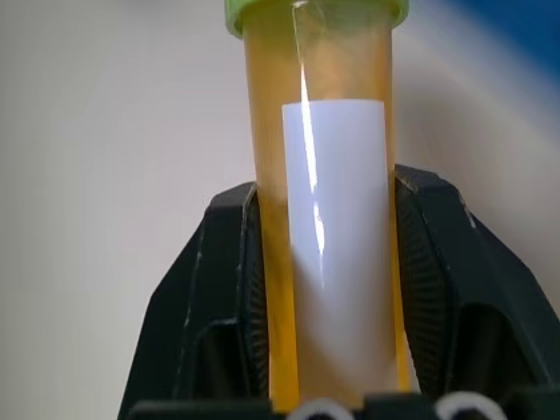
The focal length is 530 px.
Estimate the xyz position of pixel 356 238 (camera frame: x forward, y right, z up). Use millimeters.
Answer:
(87, 13, -4)

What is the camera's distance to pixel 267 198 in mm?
92

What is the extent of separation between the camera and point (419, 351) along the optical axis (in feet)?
0.27

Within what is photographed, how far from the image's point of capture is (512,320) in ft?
0.20

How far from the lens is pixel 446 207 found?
0.08 metres

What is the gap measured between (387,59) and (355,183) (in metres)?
0.02

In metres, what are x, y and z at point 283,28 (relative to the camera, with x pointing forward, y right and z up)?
(0.086, 0.001, 0.030)

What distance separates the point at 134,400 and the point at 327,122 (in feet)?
0.17

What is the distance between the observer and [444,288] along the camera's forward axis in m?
0.07

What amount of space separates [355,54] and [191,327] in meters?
0.05

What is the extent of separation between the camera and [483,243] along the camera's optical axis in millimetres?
73

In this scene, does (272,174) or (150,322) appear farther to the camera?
(272,174)

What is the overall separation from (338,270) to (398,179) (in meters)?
0.02

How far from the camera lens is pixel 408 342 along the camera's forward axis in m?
0.09

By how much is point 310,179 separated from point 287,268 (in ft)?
0.05

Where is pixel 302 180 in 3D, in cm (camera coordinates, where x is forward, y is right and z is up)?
(8.7, 0.4, 0.5)

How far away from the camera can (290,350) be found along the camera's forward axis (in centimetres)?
9.0

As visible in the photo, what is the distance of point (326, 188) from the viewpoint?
8.6cm
